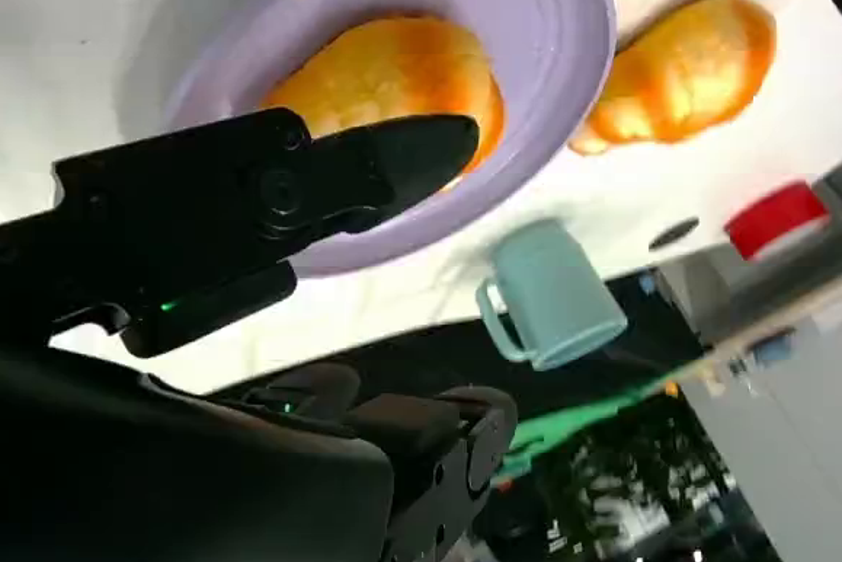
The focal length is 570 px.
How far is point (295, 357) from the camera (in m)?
0.49
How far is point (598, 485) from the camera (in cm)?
380.4
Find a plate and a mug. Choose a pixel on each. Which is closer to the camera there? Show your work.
Plate: at (551, 66), depth ≈ 25.4 cm
Mug: at (551, 300), depth ≈ 40.9 cm
Depths: 25.4 < 40.9
Closer: plate
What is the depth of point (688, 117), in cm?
27.6
